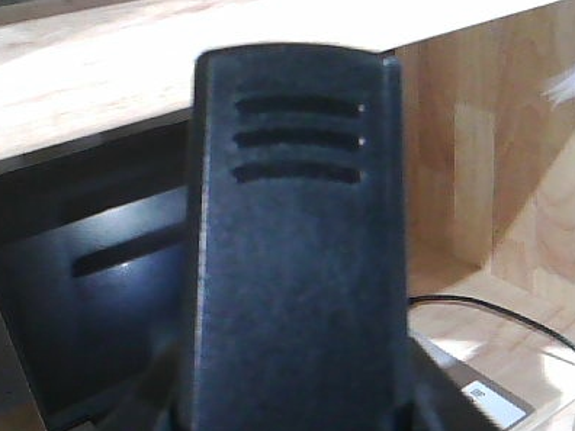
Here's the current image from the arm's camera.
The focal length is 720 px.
Prompt: Measure the straight-line distance from the surface at (479, 302) to the stapler at pixel (291, 285). Roughly is fine.
Response: around 25 inches

Prompt: Looking at this photo, what's the depth of the stapler at pixel (291, 285)? Roughly is fine.
Response: around 4 inches

Prompt: The surface at (479, 302) — depth? Roughly is fine.
Response: around 27 inches

Prompt: What's the depth to the surface at (392, 74)? Roughly is fine.
Response: around 4 inches

Prompt: Give the range difference of the surface at (523, 158) relative to the surface at (121, 80). Roughly is fine.
Response: around 15 inches

Prompt: Which is the more distant of the surface at (79, 385) and the surface at (172, 63)?
Response: the surface at (79, 385)

Prompt: For the log: distance between the surface at (201, 76) and the surface at (172, 63)? Roughly is fine.
Response: around 8 inches

